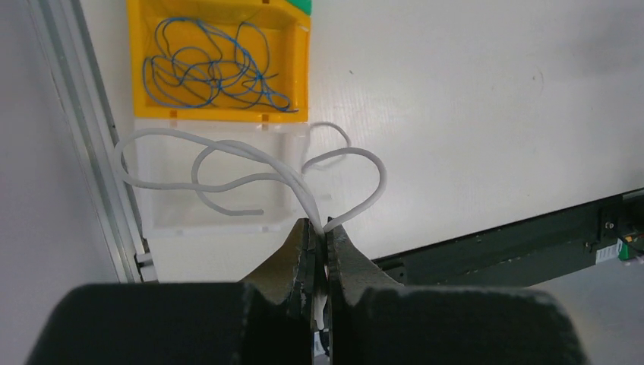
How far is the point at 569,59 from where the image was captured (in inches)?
20.27

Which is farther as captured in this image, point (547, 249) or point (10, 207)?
point (547, 249)

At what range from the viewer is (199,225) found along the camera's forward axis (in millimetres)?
344

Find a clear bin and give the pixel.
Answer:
[190,226]

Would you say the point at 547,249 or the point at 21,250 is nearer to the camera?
the point at 21,250

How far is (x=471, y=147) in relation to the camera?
0.50 metres

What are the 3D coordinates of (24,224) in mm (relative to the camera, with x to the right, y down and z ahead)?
(-272, 35, 293)

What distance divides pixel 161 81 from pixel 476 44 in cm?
42.0

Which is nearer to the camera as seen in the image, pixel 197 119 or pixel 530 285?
pixel 197 119

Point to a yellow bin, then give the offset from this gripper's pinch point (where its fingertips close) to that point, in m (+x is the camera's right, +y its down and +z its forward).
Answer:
[300,68], offset (-0.029, -0.153, 0.232)

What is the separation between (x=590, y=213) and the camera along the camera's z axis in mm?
595

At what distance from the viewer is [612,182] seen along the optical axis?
59.3 cm

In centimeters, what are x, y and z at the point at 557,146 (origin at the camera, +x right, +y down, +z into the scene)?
(38.3, -6.5, 54.3)

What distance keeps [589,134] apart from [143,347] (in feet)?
2.33

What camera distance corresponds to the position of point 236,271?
1.457ft

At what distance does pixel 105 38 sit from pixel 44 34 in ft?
0.24

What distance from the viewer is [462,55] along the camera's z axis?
0.47 metres

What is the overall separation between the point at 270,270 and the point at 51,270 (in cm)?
34.8

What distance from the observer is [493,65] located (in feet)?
1.58

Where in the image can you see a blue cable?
(205, 75)
